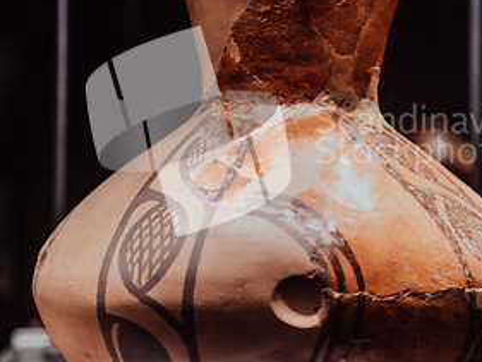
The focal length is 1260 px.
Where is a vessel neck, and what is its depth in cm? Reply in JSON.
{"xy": [295, 12], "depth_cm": 75.6}
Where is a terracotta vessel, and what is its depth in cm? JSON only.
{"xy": [287, 254], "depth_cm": 68.3}
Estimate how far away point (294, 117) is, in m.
0.753
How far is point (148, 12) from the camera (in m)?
1.031
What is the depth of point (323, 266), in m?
0.683
